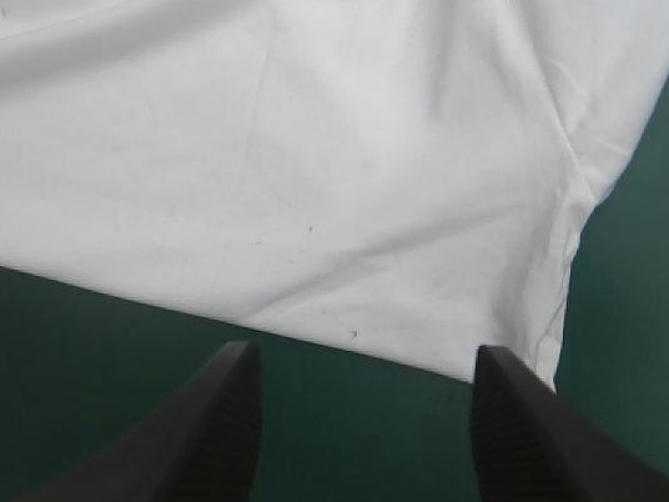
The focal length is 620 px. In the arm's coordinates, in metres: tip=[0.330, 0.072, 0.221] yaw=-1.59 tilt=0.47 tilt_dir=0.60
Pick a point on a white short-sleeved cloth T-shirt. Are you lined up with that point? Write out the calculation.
White short-sleeved cloth T-shirt: at (356, 154)
Going straight down, the gripper lands at: (455, 310)
Offset right in the image ~ -0.044 m
Offset up in the image ~ 0.066 m
Image right, in the arm's axes = (cos(yaw), sin(yaw)) = (cos(-1.59), sin(-1.59)) = (-0.019, -1.000)
Image up, in the arm's axes = (-sin(yaw), cos(yaw)) = (1.000, -0.019)
Move = offset right * image right + offset up * image up = -0.044 * (-0.019, -1.000) + 0.066 * (1.000, -0.019) = (0.067, 0.043) m
Goal = tip + move = (0.330, 0.072) + (0.067, 0.043) = (0.397, 0.115) m
Distance to move = sqrt(0.067**2 + 0.043**2) = 0.080 m
Lined up (within 0.02 m)? 0.080 >= 0.02, so no
